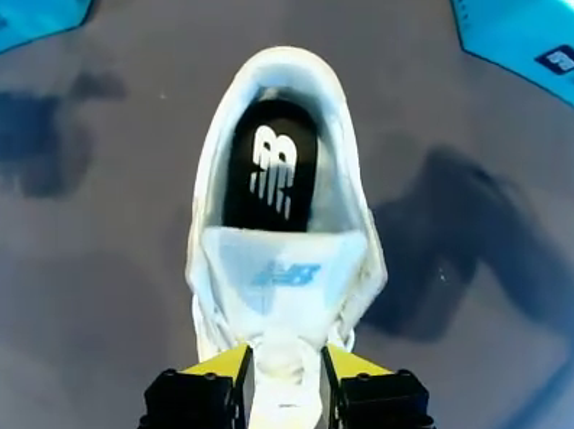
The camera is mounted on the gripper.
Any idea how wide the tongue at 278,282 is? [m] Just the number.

0.058

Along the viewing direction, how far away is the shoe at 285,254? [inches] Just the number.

4.7

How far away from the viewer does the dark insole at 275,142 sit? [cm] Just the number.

19.3

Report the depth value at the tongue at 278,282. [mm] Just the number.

123

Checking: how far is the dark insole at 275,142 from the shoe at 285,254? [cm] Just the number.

10.1

